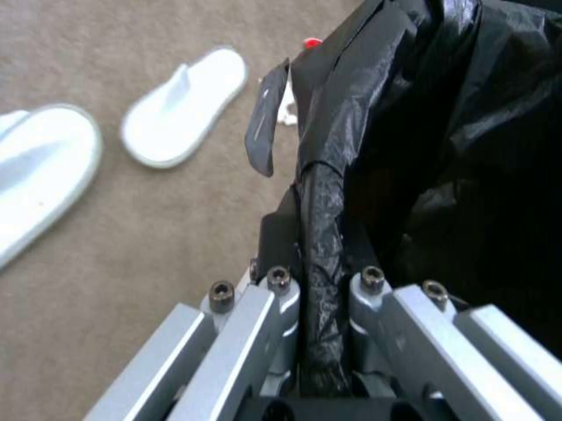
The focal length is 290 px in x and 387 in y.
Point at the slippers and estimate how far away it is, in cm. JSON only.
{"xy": [181, 108], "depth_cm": 45.8}
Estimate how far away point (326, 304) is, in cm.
9.1
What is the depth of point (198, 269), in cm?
41.3
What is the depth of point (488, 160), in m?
0.173
